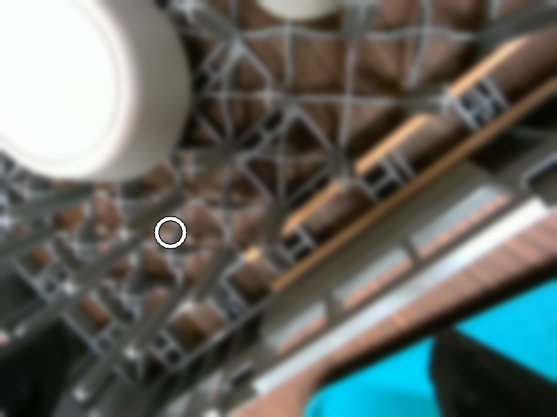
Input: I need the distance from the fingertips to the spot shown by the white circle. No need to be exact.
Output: 8 inches
